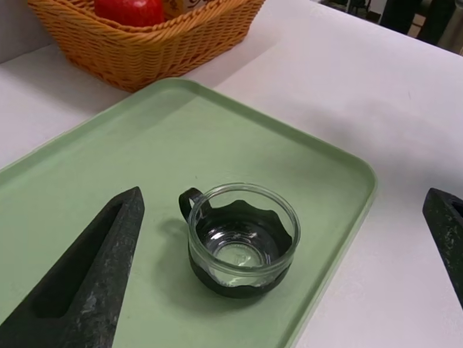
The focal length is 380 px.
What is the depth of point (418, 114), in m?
0.475
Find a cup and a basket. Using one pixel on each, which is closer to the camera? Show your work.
Cup: at (241, 218), depth ≈ 29.4 cm
Basket: at (131, 56), depth ≈ 37.8 cm
Comparison: 29.4 < 37.8
Closer to the camera: cup
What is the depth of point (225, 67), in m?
0.489
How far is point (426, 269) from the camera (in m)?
0.320
